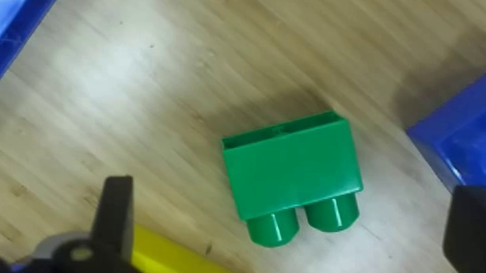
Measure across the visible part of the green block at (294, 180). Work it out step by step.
Real span ≈ 6.3 cm
Edge pixels: (233, 196), (358, 164)
Span in pixels = √((358 - 233)² + (196 - 164)²) = 129 px
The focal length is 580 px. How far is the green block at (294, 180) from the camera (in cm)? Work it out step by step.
Depth = focal length × real span / span in pixels = 580 × 6.3 / 129 = 28.3 cm
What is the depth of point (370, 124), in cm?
31.8
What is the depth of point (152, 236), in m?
0.325
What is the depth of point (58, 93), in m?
0.321
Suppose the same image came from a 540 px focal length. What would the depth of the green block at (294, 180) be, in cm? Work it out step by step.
Depth = focal length × real span / span in pixels = 540 × 6.3 / 129 = 26.4 cm
